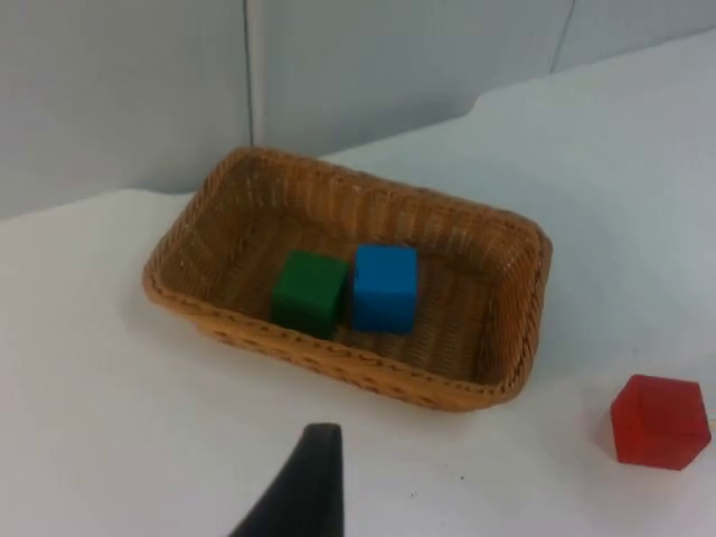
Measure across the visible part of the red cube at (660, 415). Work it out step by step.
Actual span ≈ 6.7 cm
Edges: (654, 468), (666, 378)
Span in pixels = √((666 - 654)² + (468 - 378)²) = 91 px
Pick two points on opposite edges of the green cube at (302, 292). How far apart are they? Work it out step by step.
Actual span ≈ 5.2 cm
Edges: (274, 286), (341, 301)
Span in pixels = √((341 - 274)² + (301 - 286)²) = 69 px
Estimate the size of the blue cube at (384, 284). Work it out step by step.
Actual span ≈ 7.0 cm
Edges: (382, 332), (387, 246)
Span in pixels = √((387 - 382)² + (332 - 246)²) = 86 px
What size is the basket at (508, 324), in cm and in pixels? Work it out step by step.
Actual span ≈ 29.4 cm
Edges: (170, 228), (539, 328)
Span in pixels = √((539 - 170)² + (328 - 228)²) = 382 px
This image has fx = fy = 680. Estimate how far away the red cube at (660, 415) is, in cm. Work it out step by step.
Distance = focal length × actual span / span in pixels = 680 × 6.7 / 91 = 50.1 cm
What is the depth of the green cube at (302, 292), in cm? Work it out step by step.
Distance = focal length × actual span / span in pixels = 680 × 5.2 / 69 = 51.2 cm
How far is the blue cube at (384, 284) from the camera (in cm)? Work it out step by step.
Distance = focal length × actual span / span in pixels = 680 × 7.0 / 86 = 55.3 cm
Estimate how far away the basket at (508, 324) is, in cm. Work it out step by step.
Distance = focal length × actual span / span in pixels = 680 × 29.4 / 382 = 52.3 cm
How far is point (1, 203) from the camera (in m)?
0.60
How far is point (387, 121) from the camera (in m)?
0.77
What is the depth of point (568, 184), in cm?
72.7
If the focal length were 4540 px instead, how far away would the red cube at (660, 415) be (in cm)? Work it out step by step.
Distance = focal length × actual span / span in pixels = 4540 × 6.7 / 91 = 334.3 cm
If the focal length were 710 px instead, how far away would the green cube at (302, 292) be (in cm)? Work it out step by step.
Distance = focal length × actual span / span in pixels = 710 × 5.2 / 69 = 53.5 cm
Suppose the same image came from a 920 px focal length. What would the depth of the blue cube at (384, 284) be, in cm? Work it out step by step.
Distance = focal length × actual span / span in pixels = 920 × 7.0 / 86 = 74.9 cm
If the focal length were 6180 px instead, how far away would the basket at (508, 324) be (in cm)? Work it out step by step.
Distance = focal length × actual span / span in pixels = 6180 × 29.4 / 382 = 475.6 cm
